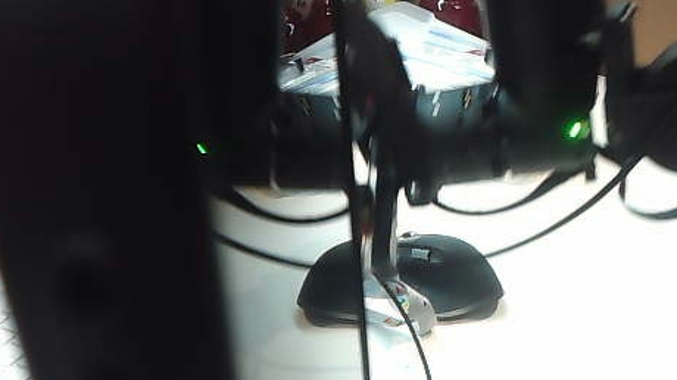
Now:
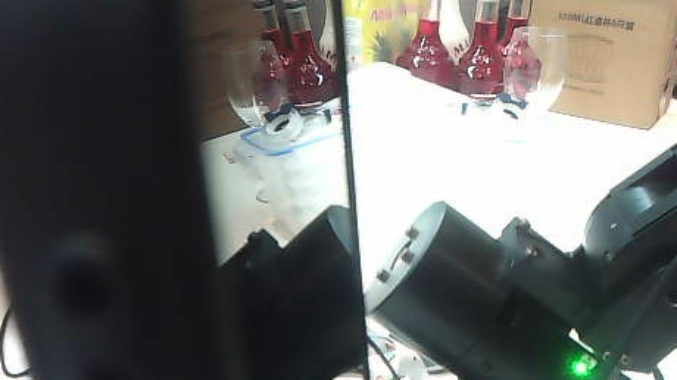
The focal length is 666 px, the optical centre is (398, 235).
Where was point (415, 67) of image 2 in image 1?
[439, 10]
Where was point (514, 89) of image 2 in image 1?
hidden
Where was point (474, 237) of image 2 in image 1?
moved
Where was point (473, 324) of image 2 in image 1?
moved
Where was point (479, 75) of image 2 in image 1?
hidden
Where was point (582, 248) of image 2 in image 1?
moved
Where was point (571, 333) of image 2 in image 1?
moved
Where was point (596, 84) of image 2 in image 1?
hidden
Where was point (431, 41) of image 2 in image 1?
out of view
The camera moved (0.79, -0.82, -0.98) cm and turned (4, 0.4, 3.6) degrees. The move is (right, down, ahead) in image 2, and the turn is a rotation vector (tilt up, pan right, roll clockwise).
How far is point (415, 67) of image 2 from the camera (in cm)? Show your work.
In image 1: (439, 10)
Lens distortion: small
With the camera's turn undone = (439, 10) rotated by (-4, -0.4, -3.6) degrees = (421, 59)
Shift in y = 59 - 67 = -8 px, too small to triangulate
Depth ≈ 99.2 cm
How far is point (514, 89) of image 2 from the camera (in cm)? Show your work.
In image 1: hidden, so can't triangulate
Depth ≈ 85.7 cm
